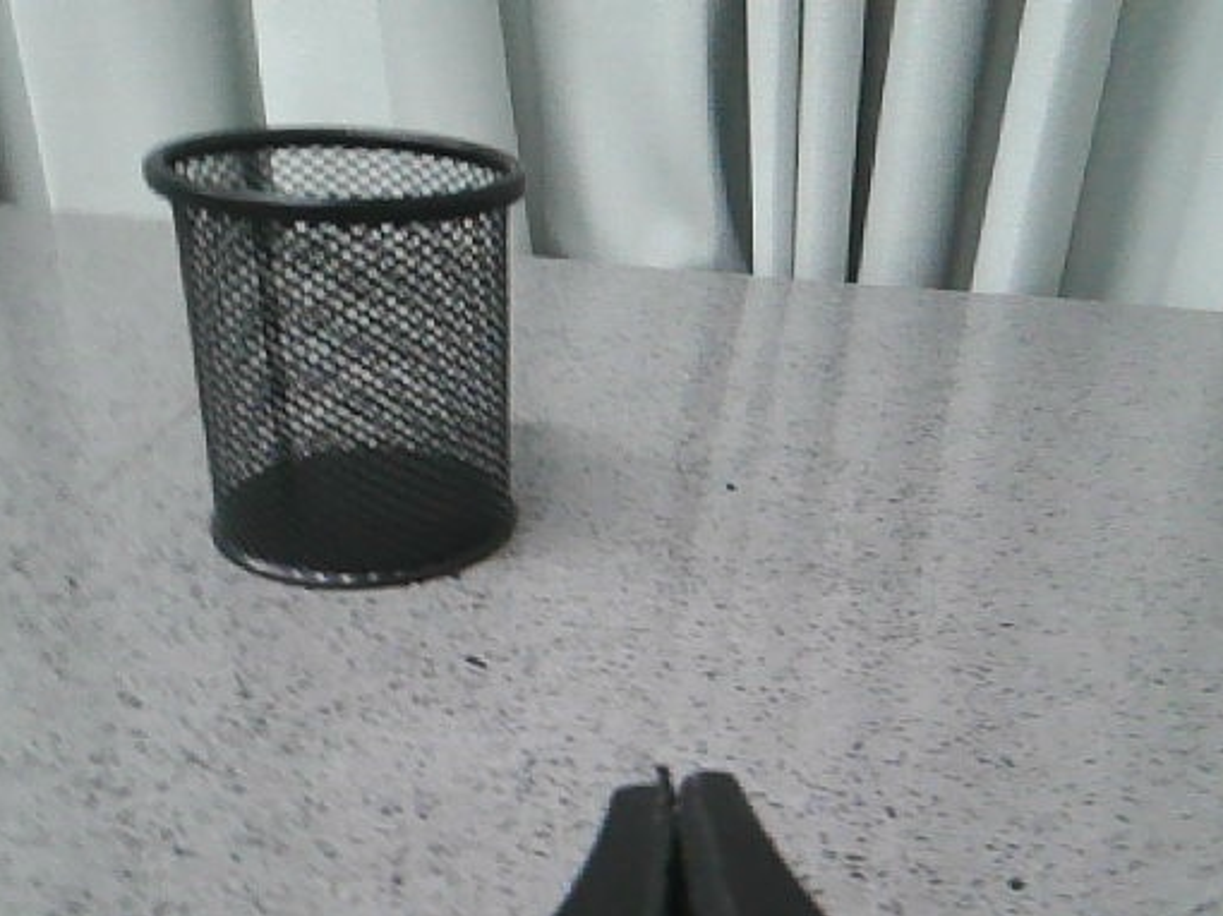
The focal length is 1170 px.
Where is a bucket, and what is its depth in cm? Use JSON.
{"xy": [348, 356], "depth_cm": 26.8}
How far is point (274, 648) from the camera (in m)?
0.271
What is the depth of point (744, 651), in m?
0.282
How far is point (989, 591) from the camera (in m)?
0.316
